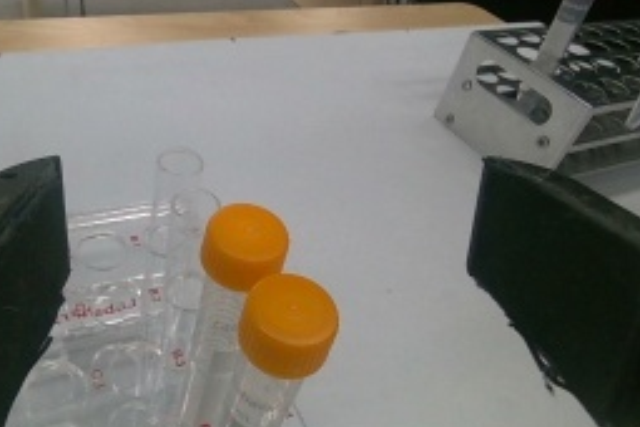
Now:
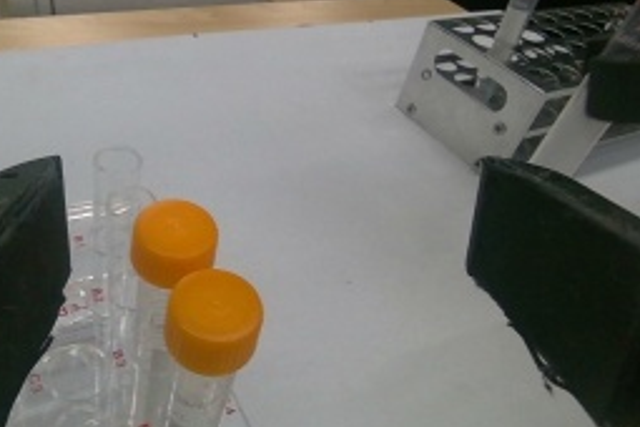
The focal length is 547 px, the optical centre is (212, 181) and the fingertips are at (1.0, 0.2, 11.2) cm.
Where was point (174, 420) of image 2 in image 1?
[237, 421]
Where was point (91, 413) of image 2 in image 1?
[143, 410]
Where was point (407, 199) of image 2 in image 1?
[447, 210]
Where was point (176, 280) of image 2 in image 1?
[252, 282]
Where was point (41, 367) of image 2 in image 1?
[101, 362]
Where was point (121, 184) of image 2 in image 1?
[183, 186]
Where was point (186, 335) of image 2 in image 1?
[265, 337]
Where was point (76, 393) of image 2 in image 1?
[129, 389]
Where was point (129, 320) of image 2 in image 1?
[183, 320]
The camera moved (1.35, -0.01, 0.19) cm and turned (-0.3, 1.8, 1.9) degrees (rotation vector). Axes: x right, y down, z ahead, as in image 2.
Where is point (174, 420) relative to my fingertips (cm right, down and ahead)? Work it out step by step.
In image 1: (237, 421)
Lens distortion: small
With the camera's turn undone = (237, 421) rotated by (0.3, -1.8, -1.9) degrees = (228, 417)
Parallax in x = 228 - 174 = 54 px
Pixels from centre = 228 - 212 = 16 px
Depth = (focal length * move right - pixels from centre * move ahead) / parallax = (547 * 1.35 - 16 * 0.19) / 54 = (738.45 - 3.04) / 54 = 735.41 / 54 = 13.6 cm
Right of the camera = (x - centre x) * depth / focal length = (174 - 212) * 13.6 / 547 = -0.9 cm
Down from the camera = (y - centre y) * depth / focal length = (420 - 181) * 13.6 / 547 = 5.9 cm
Offset = (right, down, depth) - fingertips = (-0.9, 5.9, 13.6) - (1.0, 0.2, 11.2) = (-1.9, 5.7, 2.4) cm
Between the fingers? no
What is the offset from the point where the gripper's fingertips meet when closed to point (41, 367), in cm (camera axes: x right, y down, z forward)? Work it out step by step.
In image 1: (101, 362)
Lens distortion: small
With the camera's turn undone = (101, 362) rotated by (0.3, -1.8, -1.9) degrees = (89, 364)
Parallax in x = 89 - 41 = 48 px
Pixels from centre = 89 - 212 = -123 px
Depth = (focal length * move right - pixels from centre * move ahead) / parallax = (547 * 1.35 - (-123) * 0.19) / 48 = (738.45 - (-23.37)) / 48 = 761.82 / 48 = 15.9 cm
Right of the camera = (x - centre x) * depth / focal length = (41 - 212) * 15.9 / 547 = -5.0 cm
Down from the camera = (y - centre y) * depth / focal length = (367 - 181) * 15.9 / 547 = 5.4 cm
Offset = (right, down, depth) - fingertips = (-5.0, 5.4, 15.9) - (1.0, 0.2, 11.2) = (-6.0, 5.2, 4.7) cm
Between the fingers? no
